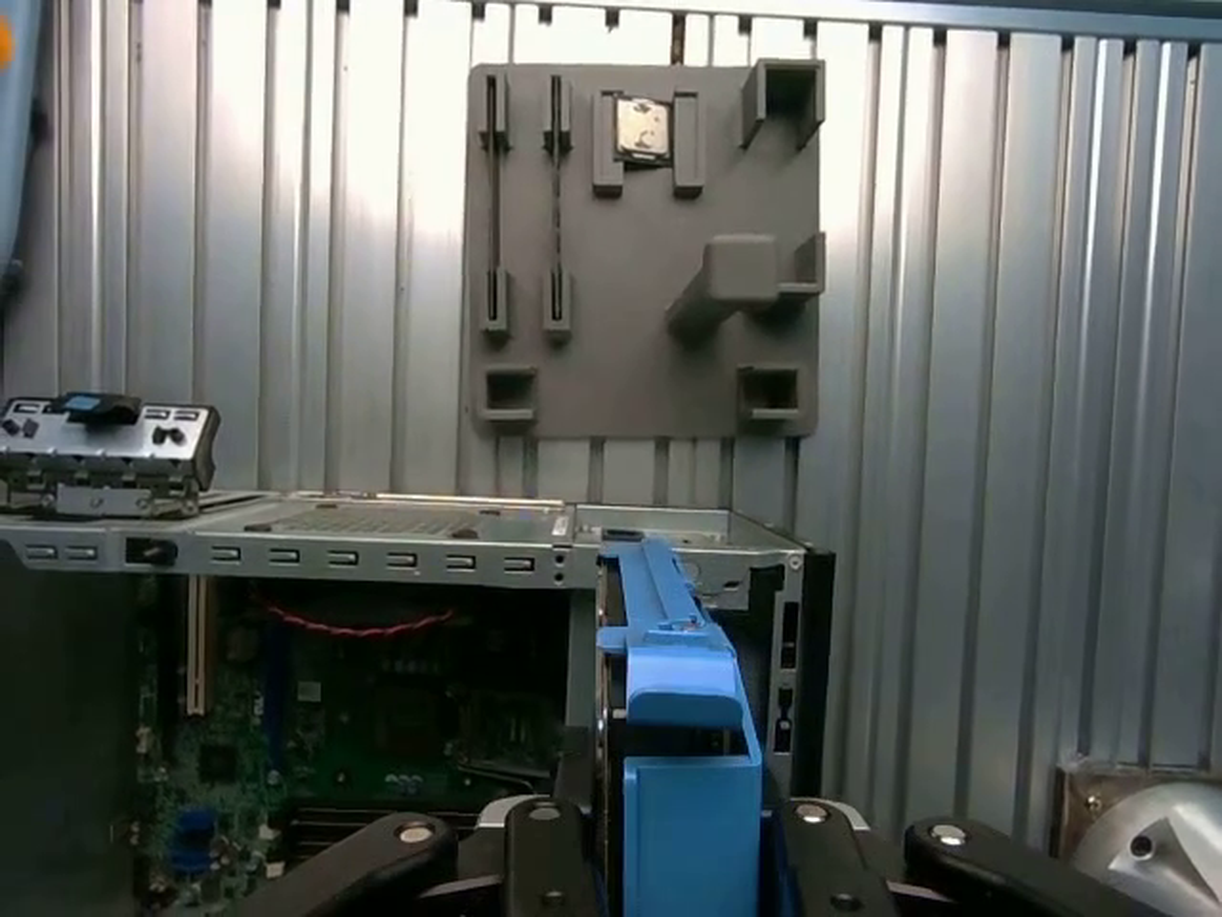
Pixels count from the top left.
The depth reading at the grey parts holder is 44.4 cm.
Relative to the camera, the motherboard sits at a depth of 43.8 cm.
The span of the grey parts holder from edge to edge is 20.3 cm.
